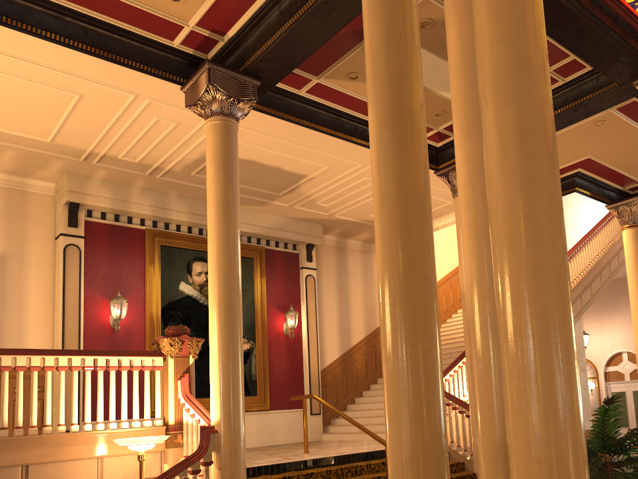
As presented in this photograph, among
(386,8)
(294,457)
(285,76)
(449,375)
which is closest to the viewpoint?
(386,8)

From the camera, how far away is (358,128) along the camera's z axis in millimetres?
8531

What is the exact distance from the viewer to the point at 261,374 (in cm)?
1160

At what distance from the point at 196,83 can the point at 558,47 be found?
4.17 meters

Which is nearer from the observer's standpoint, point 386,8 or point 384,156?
point 384,156

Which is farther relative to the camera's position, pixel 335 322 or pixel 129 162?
pixel 335 322

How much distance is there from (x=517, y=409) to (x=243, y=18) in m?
5.25

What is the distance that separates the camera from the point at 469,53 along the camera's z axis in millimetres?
4202

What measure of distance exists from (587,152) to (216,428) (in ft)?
25.1

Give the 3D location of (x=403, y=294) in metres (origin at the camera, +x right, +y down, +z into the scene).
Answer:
(0.48, 0.30, 3.19)

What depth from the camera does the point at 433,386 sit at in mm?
3052

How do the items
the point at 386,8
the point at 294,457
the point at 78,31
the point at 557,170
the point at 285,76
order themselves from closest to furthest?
the point at 557,170 → the point at 386,8 → the point at 78,31 → the point at 285,76 → the point at 294,457

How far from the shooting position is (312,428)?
1191cm

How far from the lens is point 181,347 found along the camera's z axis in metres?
6.95

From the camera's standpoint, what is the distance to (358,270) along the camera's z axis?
565 inches

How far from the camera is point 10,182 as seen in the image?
33.3ft

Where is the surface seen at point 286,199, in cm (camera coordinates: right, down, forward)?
(-63, -76, 1163)

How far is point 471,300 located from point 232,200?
133 inches

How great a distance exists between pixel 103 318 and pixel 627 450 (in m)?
9.06

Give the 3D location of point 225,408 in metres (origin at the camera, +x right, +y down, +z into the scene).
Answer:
(-0.94, 1.71, 5.74)

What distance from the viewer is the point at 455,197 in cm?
925

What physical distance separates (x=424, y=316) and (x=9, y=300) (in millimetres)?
8523

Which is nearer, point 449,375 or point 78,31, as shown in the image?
point 78,31
